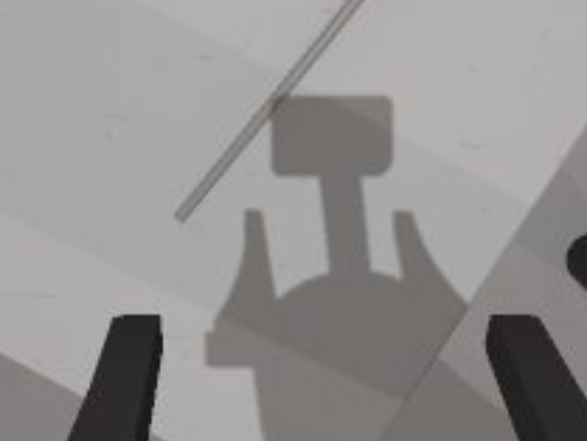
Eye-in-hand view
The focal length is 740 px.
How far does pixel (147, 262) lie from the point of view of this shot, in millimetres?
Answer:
350 millimetres
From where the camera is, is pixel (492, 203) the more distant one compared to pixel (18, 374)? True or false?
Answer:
False
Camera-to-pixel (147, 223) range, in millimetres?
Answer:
346 millimetres
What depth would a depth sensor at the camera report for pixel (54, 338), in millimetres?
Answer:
361 millimetres
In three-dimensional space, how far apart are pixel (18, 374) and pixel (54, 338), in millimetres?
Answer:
1067 millimetres
